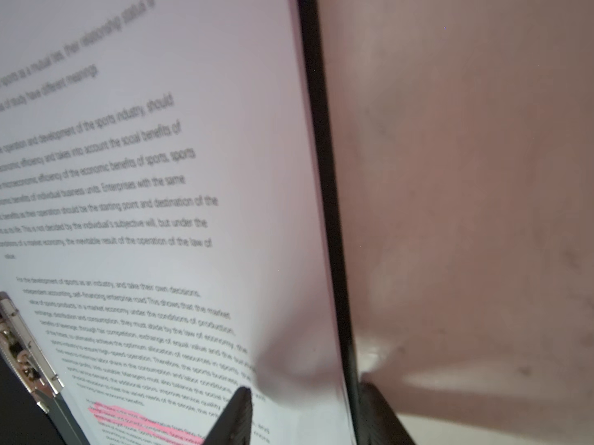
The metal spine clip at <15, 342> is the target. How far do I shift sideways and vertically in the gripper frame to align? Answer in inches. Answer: 7.4 left, 1.8 down
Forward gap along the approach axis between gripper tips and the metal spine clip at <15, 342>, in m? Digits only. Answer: 0.074
